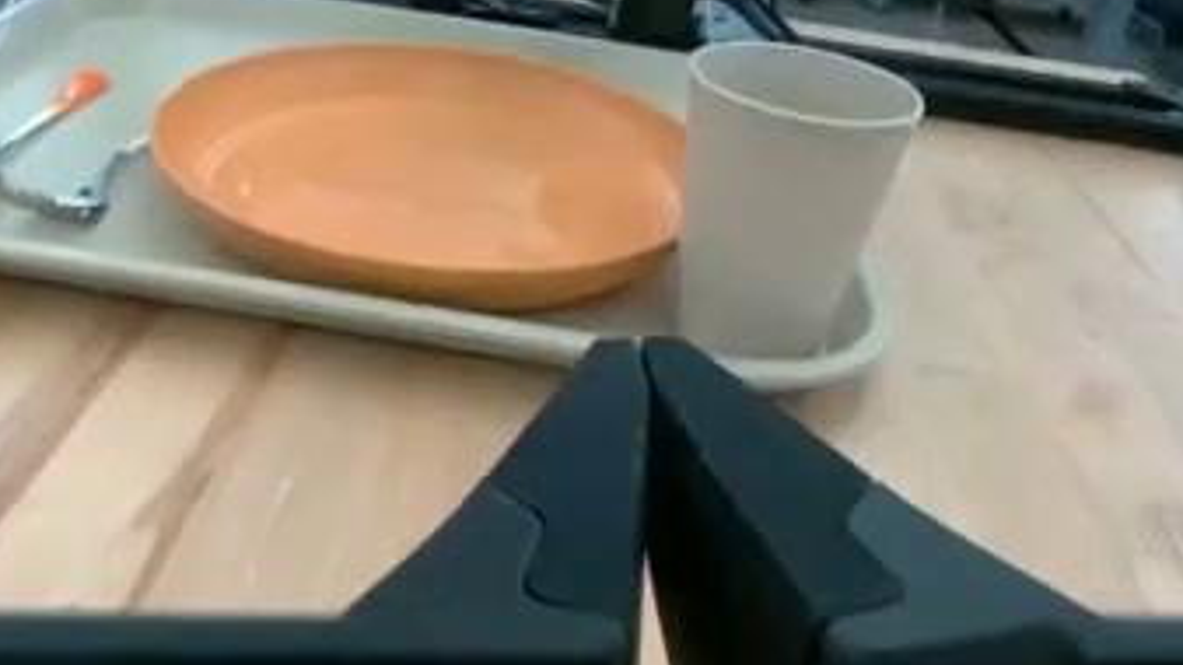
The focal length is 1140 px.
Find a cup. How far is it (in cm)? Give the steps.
Location: (740, 271)
Edge pixels: (685, 194), (880, 209)
Span in the image = sqrt((880 - 685)^2 + (209 - 194)^2) = 196 px
True span: about 6.4 cm
Distance = focal length * true span / span in the image = 1140 * 6.4 / 196 = 37.2 cm
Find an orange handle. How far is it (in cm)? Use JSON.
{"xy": [85, 82], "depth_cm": 55.6}
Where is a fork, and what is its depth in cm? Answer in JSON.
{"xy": [85, 201], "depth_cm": 45.0}
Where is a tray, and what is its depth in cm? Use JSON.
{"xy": [148, 26], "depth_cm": 64.4}
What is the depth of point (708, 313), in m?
0.397
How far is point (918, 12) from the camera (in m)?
3.514
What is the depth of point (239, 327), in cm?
39.3
